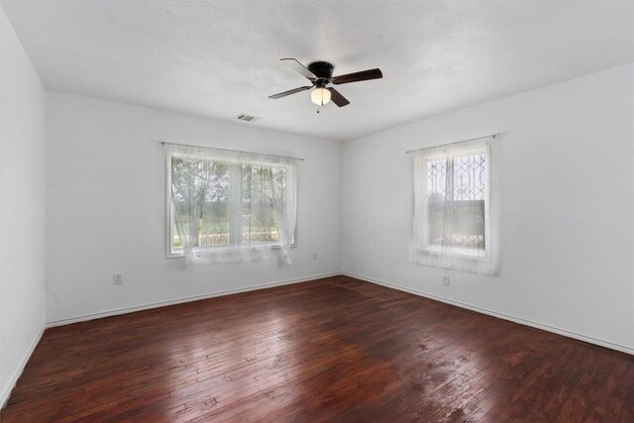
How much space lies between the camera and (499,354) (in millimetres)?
2654

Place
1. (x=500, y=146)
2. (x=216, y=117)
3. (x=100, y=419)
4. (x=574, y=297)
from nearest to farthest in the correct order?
(x=100, y=419), (x=574, y=297), (x=500, y=146), (x=216, y=117)

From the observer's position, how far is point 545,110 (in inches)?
126

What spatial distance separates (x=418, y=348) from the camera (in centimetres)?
278

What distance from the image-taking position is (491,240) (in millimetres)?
3594

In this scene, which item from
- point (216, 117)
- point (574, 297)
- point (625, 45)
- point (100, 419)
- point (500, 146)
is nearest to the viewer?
point (100, 419)

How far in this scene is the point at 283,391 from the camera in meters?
2.09

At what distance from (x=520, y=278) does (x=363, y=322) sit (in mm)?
1864

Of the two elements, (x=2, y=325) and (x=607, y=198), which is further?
(x=607, y=198)

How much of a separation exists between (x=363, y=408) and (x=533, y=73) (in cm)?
334

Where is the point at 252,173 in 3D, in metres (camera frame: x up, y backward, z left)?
(0.59, -4.68, 1.03)

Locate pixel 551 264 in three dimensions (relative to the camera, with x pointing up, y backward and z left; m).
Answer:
(-0.57, -3.16, -2.50)

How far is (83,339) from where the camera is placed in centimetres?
296

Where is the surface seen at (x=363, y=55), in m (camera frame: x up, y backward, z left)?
(1.33, -2.54, -0.39)

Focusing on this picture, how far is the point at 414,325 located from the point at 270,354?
5.43 ft

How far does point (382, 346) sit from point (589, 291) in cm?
211

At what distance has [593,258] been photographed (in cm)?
288

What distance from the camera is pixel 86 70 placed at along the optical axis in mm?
2840

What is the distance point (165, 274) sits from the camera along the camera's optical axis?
13.1 ft

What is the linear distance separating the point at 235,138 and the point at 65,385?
3462 mm

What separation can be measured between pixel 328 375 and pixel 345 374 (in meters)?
0.13

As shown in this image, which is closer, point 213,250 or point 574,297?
point 574,297

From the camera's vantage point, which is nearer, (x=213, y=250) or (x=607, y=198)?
(x=607, y=198)
